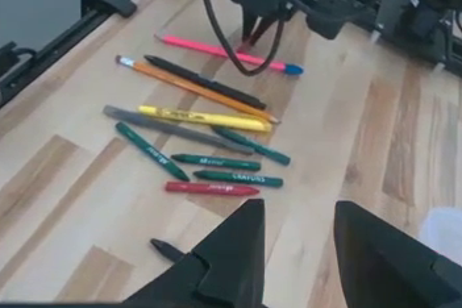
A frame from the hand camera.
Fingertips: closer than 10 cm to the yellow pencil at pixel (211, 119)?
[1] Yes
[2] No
[2] No
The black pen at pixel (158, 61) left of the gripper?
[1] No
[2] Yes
[2] Yes
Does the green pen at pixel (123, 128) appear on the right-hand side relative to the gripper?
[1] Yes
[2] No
[2] No
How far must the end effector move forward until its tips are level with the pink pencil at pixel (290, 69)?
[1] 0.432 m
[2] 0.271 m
[1] 0.432 m
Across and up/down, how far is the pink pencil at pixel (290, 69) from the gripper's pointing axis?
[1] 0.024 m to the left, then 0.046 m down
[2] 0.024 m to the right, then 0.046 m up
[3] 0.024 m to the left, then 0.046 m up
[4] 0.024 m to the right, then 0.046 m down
[4] 0.024 m to the right, then 0.046 m down
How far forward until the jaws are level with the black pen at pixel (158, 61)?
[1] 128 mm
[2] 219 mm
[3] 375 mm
[3] 375 mm
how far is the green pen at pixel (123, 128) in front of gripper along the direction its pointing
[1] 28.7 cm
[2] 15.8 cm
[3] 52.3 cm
[1] 28.7 cm
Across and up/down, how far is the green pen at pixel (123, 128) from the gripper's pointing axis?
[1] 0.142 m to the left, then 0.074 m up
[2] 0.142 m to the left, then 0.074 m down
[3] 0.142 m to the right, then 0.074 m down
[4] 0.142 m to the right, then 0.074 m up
[2] 0.142 m to the left, then 0.074 m down
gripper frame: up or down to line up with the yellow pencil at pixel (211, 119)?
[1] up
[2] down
[2] down
